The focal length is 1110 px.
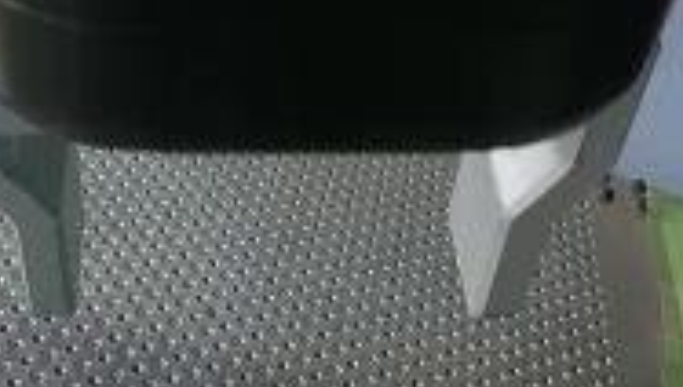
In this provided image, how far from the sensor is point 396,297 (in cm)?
75.5

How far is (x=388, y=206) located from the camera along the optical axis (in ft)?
2.794

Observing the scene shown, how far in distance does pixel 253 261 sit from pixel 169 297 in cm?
7.8

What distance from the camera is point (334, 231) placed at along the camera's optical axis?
79.9 cm

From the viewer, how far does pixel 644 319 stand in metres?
0.814

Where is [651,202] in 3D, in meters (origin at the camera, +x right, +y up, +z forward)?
(0.254, -0.008, 0.970)

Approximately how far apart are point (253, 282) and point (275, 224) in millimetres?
74

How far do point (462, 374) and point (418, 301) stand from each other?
0.071 m

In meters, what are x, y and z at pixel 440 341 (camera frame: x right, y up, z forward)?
(0.062, -0.095, 0.726)

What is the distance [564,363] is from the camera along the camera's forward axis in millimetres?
744

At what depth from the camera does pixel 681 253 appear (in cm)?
91.3

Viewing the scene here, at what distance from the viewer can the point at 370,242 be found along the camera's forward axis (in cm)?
80.3

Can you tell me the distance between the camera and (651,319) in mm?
817

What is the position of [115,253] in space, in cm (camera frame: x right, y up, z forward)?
(-14.6, -3.9, 70.9)

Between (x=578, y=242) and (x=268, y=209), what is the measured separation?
0.246 m

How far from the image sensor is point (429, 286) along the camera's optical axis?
0.776 m

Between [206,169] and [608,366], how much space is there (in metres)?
0.310
